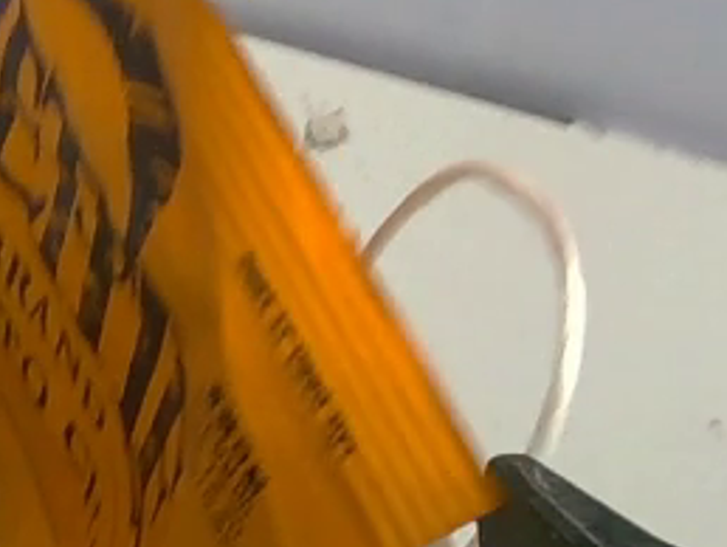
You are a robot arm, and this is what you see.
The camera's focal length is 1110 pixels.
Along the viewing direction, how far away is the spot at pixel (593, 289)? roughly 25.2 in
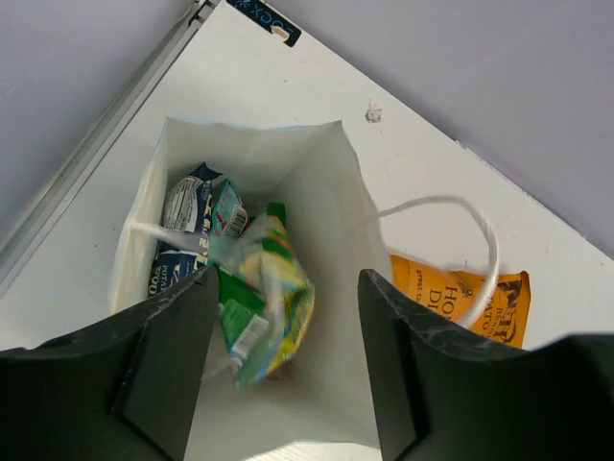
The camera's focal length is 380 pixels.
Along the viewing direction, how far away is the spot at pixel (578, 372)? roughly 1.4 in
